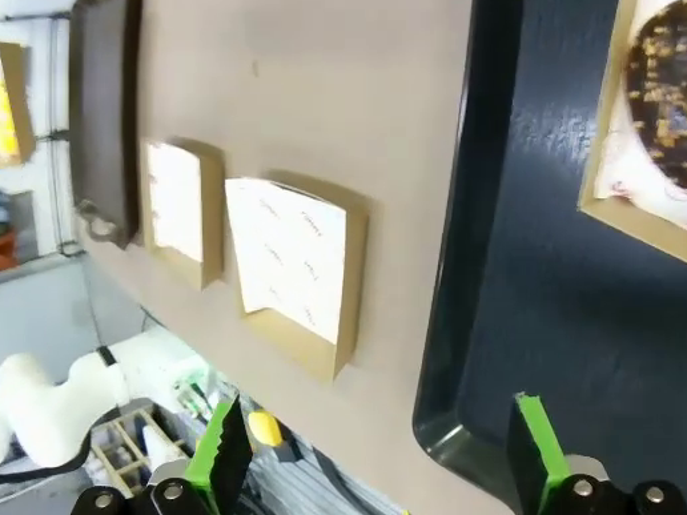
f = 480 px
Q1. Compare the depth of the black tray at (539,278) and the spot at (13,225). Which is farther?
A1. the spot at (13,225)

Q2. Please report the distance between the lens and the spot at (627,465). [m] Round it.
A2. 0.24 m

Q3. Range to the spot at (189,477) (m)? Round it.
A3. 0.10 m

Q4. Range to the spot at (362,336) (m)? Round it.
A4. 0.38 m

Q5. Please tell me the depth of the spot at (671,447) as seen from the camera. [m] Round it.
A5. 0.22 m

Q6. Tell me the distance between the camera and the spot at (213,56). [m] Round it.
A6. 0.43 m

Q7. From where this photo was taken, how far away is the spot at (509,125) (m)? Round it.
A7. 0.25 m

